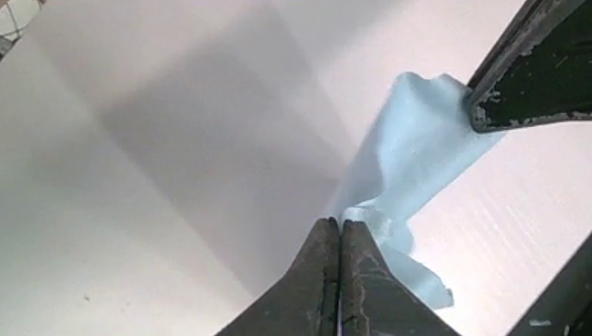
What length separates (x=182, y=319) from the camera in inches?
9.98

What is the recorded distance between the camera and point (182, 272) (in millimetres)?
256

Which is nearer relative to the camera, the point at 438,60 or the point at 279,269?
the point at 279,269

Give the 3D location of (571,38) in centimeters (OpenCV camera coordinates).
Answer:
(7.4, -3.5, 17.0)

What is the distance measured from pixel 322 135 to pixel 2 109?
0.406ft

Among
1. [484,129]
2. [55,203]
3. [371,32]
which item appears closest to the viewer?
[484,129]

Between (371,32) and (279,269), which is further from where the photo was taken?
(371,32)

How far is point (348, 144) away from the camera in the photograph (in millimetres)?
287

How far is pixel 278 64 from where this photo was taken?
283 mm

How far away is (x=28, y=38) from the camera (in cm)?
25.3

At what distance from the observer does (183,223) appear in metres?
0.26

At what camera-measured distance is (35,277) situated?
0.789 feet

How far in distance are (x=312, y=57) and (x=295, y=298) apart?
0.20 metres

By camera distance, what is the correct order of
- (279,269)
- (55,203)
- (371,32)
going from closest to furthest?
(55,203), (279,269), (371,32)

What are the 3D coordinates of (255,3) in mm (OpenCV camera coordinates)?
(-17, -70, 284)

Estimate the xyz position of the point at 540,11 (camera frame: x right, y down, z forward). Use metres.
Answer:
(0.066, -0.042, 0.170)

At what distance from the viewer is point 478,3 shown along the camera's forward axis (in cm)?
32.2

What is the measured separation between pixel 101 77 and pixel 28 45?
28 mm

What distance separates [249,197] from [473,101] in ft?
0.36

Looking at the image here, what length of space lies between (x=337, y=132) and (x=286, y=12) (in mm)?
57

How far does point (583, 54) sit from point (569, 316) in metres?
0.18

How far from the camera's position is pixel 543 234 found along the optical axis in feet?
1.03

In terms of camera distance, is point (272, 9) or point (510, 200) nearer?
point (272, 9)
